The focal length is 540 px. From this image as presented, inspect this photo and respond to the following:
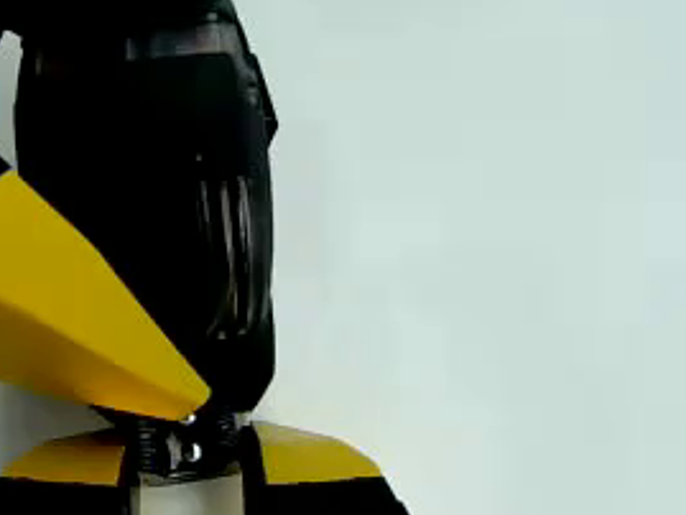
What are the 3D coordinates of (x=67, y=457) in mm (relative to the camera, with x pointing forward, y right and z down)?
(84, -46, 38)

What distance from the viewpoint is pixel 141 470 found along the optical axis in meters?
0.11

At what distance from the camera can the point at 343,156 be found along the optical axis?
18.6cm

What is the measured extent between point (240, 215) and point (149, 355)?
27 millimetres

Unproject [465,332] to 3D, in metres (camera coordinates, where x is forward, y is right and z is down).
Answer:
(0.160, 0.038, 0.023)

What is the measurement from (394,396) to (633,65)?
23.1 centimetres

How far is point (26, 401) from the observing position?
123 millimetres

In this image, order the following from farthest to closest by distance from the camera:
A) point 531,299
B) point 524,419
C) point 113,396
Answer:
point 531,299 > point 524,419 > point 113,396

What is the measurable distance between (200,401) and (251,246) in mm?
27

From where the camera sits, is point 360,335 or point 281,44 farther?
point 281,44

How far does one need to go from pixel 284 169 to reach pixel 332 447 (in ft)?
0.34

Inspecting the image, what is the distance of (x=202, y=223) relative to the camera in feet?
0.28

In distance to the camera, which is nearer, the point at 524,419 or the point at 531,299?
the point at 524,419

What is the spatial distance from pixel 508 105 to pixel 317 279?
0.12 meters

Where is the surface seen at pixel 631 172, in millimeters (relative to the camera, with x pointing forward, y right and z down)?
(212, 129, -30)

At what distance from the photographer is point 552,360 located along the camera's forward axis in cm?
16.1

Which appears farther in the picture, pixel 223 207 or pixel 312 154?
pixel 312 154

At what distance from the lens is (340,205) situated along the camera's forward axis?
17.6cm

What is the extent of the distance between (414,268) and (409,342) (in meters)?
0.03

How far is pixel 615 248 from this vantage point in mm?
188

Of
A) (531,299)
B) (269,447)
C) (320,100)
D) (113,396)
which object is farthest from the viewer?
(320,100)

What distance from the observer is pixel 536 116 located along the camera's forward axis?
217 millimetres

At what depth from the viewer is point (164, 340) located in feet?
0.26
